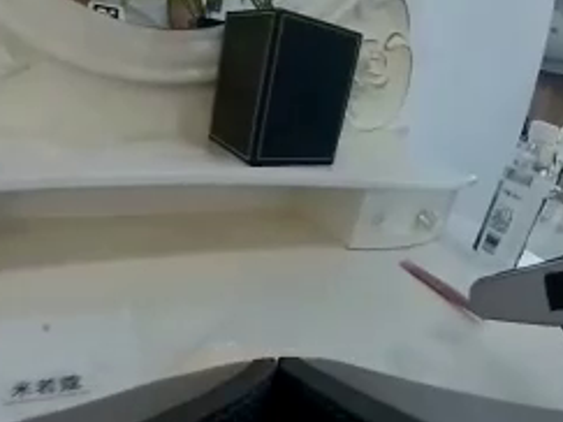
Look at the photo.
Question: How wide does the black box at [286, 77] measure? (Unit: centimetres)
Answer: 11.0 cm.

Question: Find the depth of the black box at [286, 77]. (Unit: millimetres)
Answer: 251 mm.

